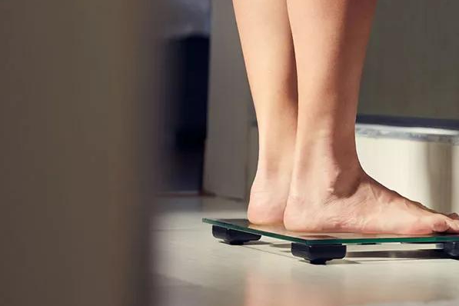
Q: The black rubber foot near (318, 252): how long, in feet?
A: It's about 0.2 ft long.
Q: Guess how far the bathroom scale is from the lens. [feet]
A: Its depth is about 6.4 ft.
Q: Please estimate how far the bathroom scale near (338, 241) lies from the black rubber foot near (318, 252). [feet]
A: They're about 0.1 ft apart.
